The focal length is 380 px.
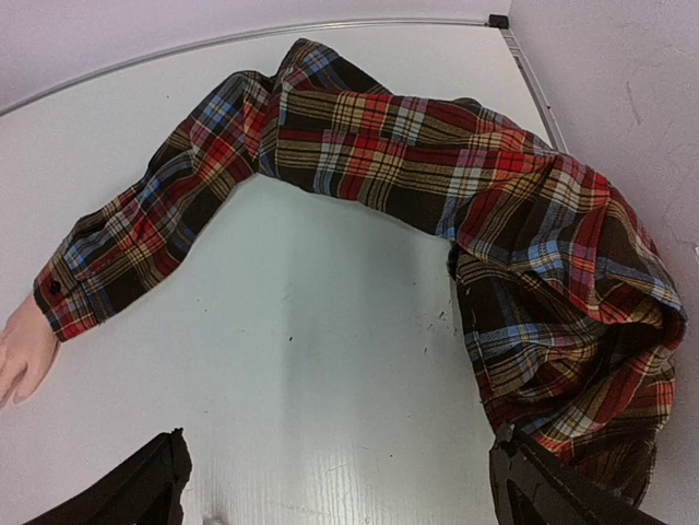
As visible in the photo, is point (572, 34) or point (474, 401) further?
point (572, 34)

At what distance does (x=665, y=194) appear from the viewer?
0.741 ft

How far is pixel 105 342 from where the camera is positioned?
1.049ft

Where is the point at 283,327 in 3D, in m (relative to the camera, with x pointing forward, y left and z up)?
(0.314, 0.050, -0.054)

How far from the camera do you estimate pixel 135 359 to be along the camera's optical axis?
0.312 metres

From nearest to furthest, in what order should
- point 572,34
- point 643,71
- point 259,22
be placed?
point 643,71, point 572,34, point 259,22

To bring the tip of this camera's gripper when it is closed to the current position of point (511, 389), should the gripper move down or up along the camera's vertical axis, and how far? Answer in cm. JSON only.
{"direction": "down", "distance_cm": 3.5}

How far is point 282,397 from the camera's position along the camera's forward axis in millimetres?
293

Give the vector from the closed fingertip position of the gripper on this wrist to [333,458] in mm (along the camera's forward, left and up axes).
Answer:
(179, 9, -104)

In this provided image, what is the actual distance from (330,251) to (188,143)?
0.606 ft

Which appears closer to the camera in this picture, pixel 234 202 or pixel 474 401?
pixel 474 401

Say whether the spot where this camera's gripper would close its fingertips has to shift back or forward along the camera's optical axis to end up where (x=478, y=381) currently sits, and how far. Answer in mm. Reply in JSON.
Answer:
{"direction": "forward", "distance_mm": 144}

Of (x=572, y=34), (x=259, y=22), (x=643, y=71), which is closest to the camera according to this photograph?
(x=643, y=71)

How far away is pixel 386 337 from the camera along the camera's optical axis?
305 mm

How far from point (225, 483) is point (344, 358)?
0.150 metres

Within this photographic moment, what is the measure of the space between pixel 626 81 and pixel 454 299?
0.872ft

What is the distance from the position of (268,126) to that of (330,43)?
0.222 metres

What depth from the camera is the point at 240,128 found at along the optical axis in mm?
351

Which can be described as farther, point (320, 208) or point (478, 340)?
point (320, 208)

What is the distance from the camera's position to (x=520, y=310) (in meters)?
0.241

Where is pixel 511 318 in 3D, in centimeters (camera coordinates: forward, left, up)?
(23.9, -11.6, -3.8)

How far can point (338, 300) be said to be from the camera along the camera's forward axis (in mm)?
319

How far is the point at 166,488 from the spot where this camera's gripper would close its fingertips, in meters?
0.051

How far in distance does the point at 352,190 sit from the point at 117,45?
0.527 m

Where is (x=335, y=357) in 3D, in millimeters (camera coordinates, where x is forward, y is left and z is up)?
(302, 5, -76)

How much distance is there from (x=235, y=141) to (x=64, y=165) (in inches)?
11.18

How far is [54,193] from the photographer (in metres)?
0.398
